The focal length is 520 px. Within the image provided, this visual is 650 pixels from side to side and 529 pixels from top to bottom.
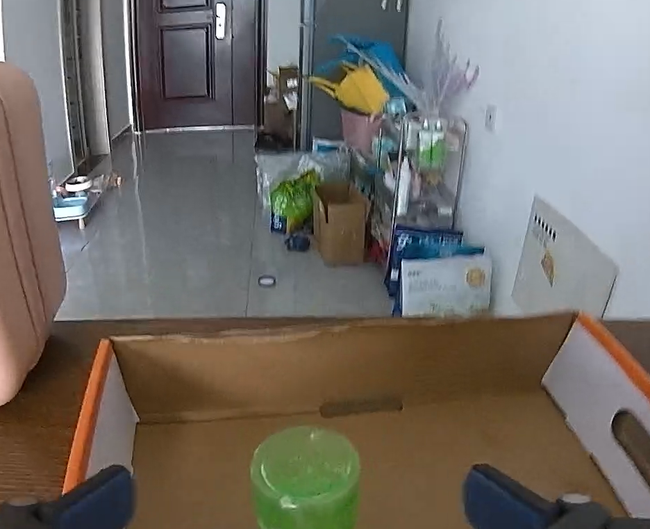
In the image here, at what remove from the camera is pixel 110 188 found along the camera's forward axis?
3054 millimetres

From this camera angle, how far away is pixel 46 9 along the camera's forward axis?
242.3 cm

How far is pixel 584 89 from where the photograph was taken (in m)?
1.112

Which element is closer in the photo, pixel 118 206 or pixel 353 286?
pixel 353 286

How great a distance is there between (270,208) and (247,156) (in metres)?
1.378

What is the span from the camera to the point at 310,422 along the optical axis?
0.335 meters

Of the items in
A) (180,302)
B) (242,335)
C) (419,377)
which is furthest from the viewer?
(180,302)

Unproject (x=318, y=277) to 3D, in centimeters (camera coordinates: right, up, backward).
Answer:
(-2.7, -5.4, -215.2)

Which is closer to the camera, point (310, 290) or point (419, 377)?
point (419, 377)

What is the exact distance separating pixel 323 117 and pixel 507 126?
4.675 ft

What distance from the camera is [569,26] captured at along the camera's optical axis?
1144 mm

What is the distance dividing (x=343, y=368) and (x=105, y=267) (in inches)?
82.65

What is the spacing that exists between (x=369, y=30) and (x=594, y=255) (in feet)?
6.658

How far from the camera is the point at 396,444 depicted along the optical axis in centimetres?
32.1

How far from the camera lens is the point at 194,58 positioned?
418.7 centimetres

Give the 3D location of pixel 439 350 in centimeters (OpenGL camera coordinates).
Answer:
(7.8, -5.7, -34.3)

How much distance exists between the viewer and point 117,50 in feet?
12.354
